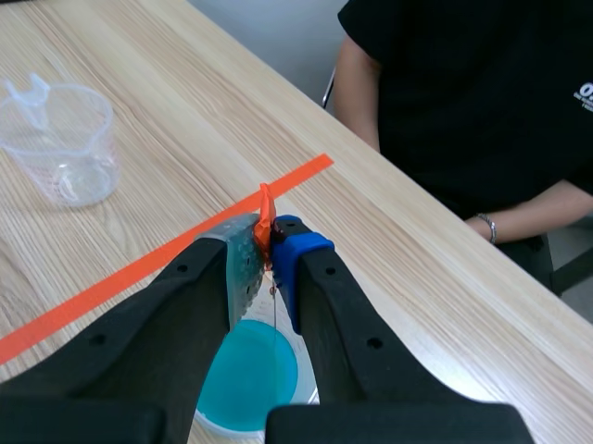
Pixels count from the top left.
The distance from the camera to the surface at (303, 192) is 42.1 centimeters.
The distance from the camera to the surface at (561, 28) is 46.2 centimeters.
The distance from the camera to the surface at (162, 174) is 40.3 centimeters.
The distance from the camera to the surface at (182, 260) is 9.2 centimeters.
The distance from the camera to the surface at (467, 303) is 37.2 centimeters.
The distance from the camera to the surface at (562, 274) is 112.1 centimeters.
